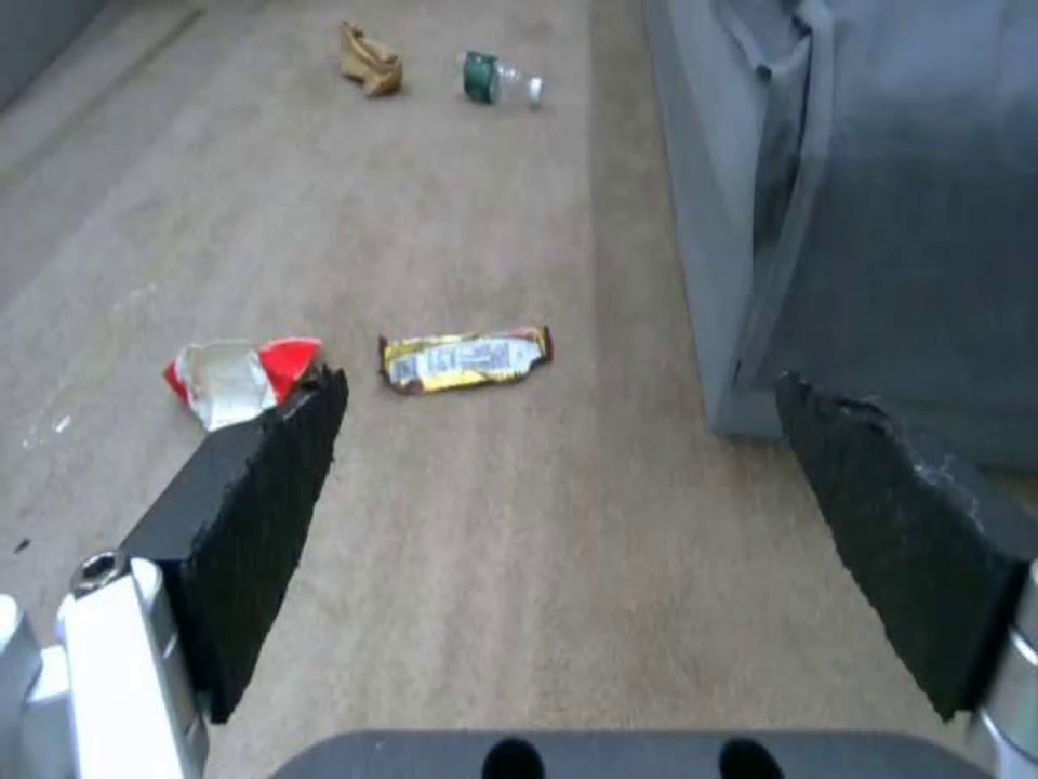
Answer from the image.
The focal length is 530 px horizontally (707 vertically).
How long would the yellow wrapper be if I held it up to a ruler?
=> Around 204mm.
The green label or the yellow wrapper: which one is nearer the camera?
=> The yellow wrapper.
